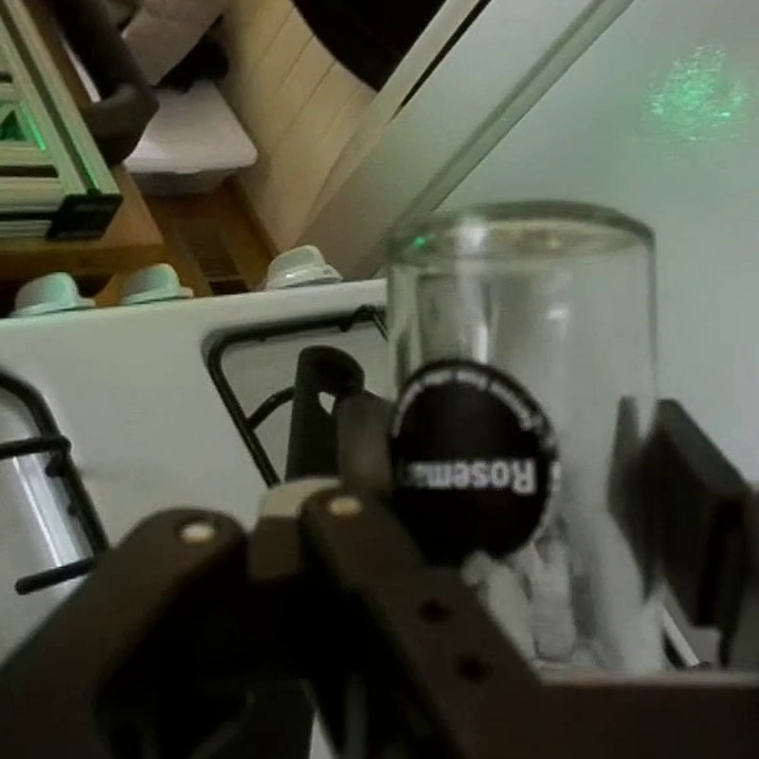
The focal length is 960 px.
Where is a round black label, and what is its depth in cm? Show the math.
Location: (474, 447)
Edge pixels: (465, 362), (483, 550)
Span in the image = sqrt((483 - 465)^2 + (550 - 362)^2) = 189 px
Actual span ≈ 2.9 cm
Depth = focal length * actual span / span in the image = 960 * 2.9 / 189 = 14.7 cm
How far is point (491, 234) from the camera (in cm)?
15.0
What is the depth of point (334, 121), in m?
1.95
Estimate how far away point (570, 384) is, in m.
0.15
